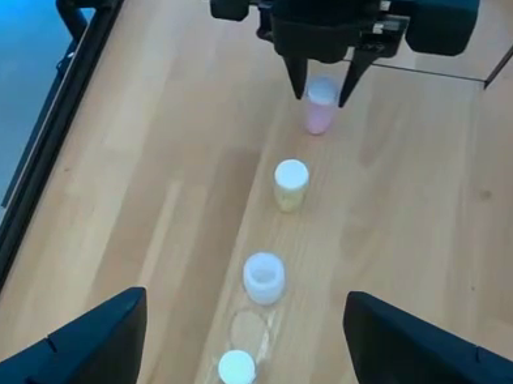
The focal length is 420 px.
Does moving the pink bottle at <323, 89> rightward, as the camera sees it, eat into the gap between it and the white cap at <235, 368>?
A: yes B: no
B
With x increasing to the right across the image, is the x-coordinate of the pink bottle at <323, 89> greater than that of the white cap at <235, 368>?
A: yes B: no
A
